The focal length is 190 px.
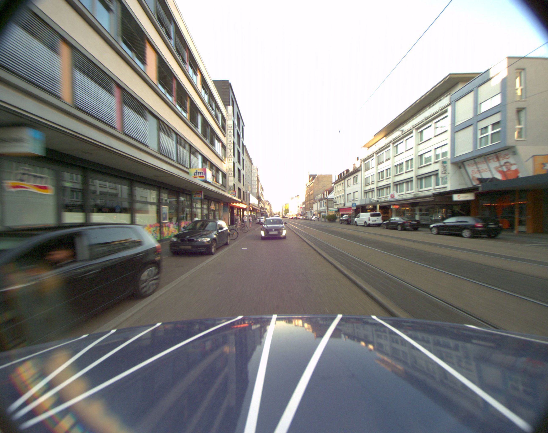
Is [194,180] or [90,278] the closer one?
[90,278]

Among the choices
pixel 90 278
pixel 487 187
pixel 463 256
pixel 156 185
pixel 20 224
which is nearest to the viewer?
pixel 90 278

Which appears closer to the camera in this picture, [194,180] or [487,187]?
[194,180]

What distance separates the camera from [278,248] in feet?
32.2

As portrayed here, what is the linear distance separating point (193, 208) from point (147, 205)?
5155mm

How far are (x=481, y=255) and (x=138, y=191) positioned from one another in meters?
15.1

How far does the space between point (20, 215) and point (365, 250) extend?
1120 cm

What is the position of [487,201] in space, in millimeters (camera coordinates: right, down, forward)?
(19712, -1625, 17819)

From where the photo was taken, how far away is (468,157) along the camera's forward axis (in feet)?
54.0

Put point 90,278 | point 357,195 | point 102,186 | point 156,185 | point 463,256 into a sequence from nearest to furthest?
point 90,278
point 463,256
point 102,186
point 156,185
point 357,195

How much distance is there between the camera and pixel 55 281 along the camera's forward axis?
8.38 ft

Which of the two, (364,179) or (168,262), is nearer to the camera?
(168,262)

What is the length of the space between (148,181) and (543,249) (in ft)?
62.8

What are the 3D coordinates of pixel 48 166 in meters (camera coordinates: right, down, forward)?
(-6.54, -1.50, 5.55)

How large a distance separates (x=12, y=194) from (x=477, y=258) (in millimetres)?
13766

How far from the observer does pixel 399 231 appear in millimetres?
19089

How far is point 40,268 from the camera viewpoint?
2.56 m

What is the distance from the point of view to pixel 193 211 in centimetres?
1495

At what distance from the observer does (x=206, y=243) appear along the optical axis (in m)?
7.55

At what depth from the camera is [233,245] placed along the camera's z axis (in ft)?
36.3

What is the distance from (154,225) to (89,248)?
7.39 m

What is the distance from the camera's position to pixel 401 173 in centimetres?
2593

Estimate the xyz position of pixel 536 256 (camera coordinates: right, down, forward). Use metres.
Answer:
(10.10, 1.48, 7.44)
